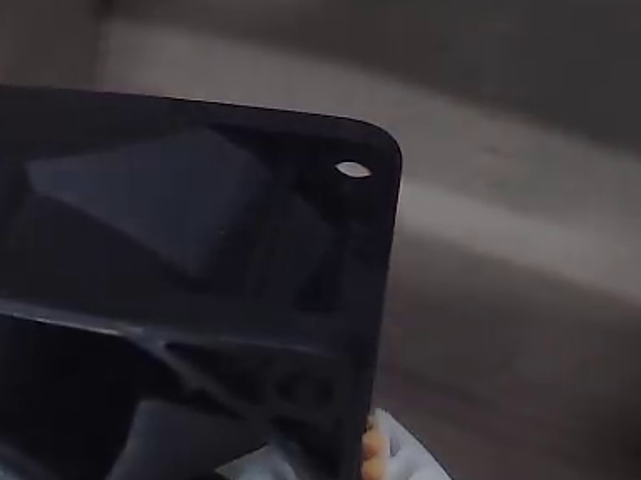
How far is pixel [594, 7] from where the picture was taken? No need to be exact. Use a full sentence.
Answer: Relative to the camera, pixel [594, 7] sits at a depth of 18 centimetres.
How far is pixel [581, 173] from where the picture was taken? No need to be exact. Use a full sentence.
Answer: Relative to the camera, pixel [581, 173] sits at a depth of 20 centimetres.
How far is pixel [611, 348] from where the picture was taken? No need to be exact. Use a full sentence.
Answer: Relative to the camera, pixel [611, 348] sits at a depth of 21 centimetres.
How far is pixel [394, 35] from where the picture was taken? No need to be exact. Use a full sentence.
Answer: Relative to the camera, pixel [394, 35] sits at a depth of 20 centimetres.
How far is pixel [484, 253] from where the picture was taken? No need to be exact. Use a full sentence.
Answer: Relative to the camera, pixel [484, 253] sits at a depth of 21 centimetres.
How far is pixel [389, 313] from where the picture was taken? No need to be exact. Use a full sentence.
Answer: Relative to the camera, pixel [389, 313] sits at a depth of 23 centimetres.
